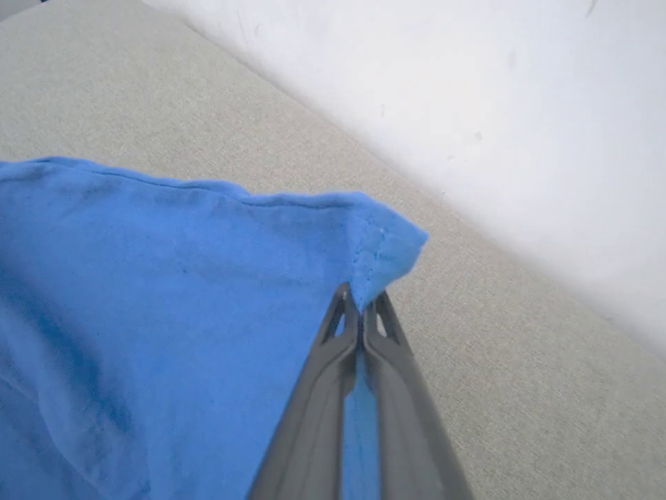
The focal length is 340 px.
- straight-line distance the grey padded table at pixel (544, 362) to point (249, 49): 0.60m
- farther target (the grey padded table at pixel (544, 362), point (470, 78)): Point (470, 78)
- true distance point (629, 316) to point (664, 254): 0.11m
- depth of point (589, 101): 0.28m
- point (249, 49) z distance from camera: 0.57m
- Distance (point (589, 101), point (470, 78)): 0.11m
- farther from camera (point (523, 63) vs point (629, 316)): Point (629, 316)
- estimated depth of point (633, 211): 0.30m
